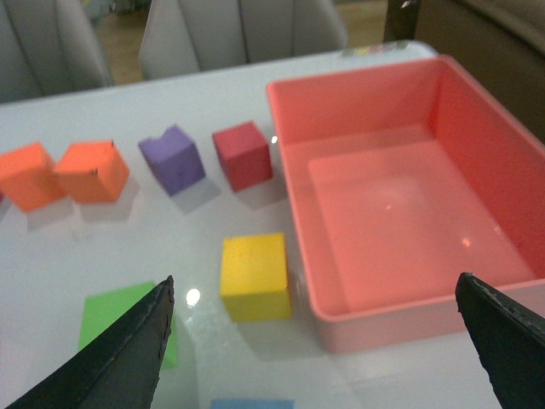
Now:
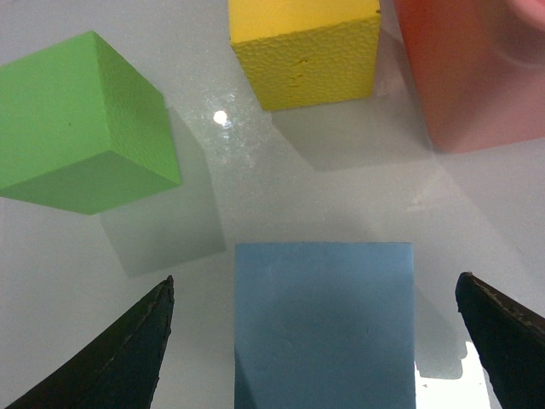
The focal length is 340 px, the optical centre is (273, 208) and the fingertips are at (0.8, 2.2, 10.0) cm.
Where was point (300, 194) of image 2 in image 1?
[248, 376]
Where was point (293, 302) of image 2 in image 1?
out of view
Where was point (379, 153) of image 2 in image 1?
[295, 352]
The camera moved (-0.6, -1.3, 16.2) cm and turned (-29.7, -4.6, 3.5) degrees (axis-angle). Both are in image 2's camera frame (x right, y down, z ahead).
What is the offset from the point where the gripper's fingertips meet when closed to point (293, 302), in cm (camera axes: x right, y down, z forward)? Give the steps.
Same point in image 1: out of view, so can't triangulate
Depth by eye ≈ 10.7 cm
Right of the camera = (x - centre x) · depth / focal length = (293 - 273) · 10.7 / 340 = 0.6 cm
Down from the camera = (y - centre y) · depth / focal length = (302 - 208) · 10.7 / 340 = 3.0 cm
Offset = (right, down, depth) - fingertips = (0.6, 3.0, 10.7) - (0.8, 2.2, 10.0) = (-0.2, 0.8, 0.7) cm
Is that point where the fingertips would close? yes
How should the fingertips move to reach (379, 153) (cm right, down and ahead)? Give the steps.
Same point in image 1: (295, 352)
Lens distortion: small
With the camera's turn undone = (295, 352) rotated by (29.7, 4.6, -3.5) degrees = (324, 166)
Shift in x = 324 - 379 = -55 px
Pixels from centre = 324 - 273 = 51 px
Depth = (focal length · move right - pixels from centre · move ahead) / shift = (340 · (-0.6) - 51 · 16.2) / (-55) = (-204 - 826.2) / (-55) = -1030.2 / (-55) = 18.7 cm
Right of the camera = (x - centre x) · depth / focal length = (379 - 273) · 18.7 / 340 = 5.8 cm
Down from the camera = (y - centre y) · depth / focal length = (153 - 208) · 18.7 / 340 = -3.0 cm
Offset = (right, down, depth) - fingertips = (5.8, -3.0, 18.7) - (0.8, 2.2, 10.0) = (5.0, -5.2, 8.7) cm
Is that point where the fingertips would close? no
